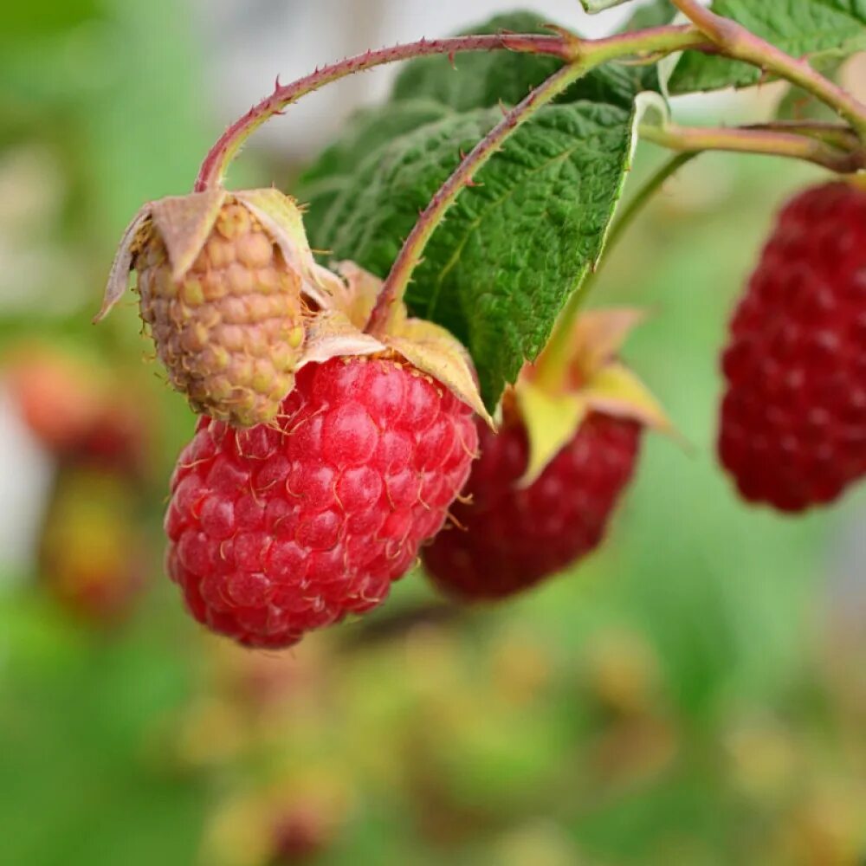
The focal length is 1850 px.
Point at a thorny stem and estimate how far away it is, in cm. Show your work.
Position in the image: (346, 68)
Edge pixels: (204, 158), (561, 37)
Size in the image = sqrt((561 - 204)^2 + (158 - 37)^2) = 377 px
Actual size ≈ 2.4 cm
Depth = focal length * actual size / size in the image = 1850 * 2.4 / 377 = 11.8 cm
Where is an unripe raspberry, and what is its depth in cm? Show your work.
Position in the image: (222, 297)
Edge pixels: (197, 193), (253, 423)
Size in the image = sqrt((253 - 197)^2 + (423 - 193)^2) = 237 px
Actual size ≈ 1.5 cm
Depth = focal length * actual size / size in the image = 1850 * 1.5 / 237 = 11.7 cm
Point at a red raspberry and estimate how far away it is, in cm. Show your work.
Position in the image: (316, 500)
Edge pixels: (186, 601), (451, 396)
Size in the image = sqrt((451 - 186)^2 + (601 - 396)^2) = 335 px
Actual size ≈ 2.3 cm
Depth = focal length * actual size / size in the image = 1850 * 2.3 / 335 = 12.7 cm
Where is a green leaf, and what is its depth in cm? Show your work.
Position in the image: (490, 223)
Edge pixels: (376, 273), (628, 161)
Size in the image = sqrt((628 - 376)^2 + (273 - 161)^2) = 276 px
Actual size ≈ 2.0 cm
Depth = focal length * actual size / size in the image = 1850 * 2.0 / 276 = 13.4 cm
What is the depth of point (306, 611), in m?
0.131
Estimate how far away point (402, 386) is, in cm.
12.8
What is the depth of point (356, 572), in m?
0.129
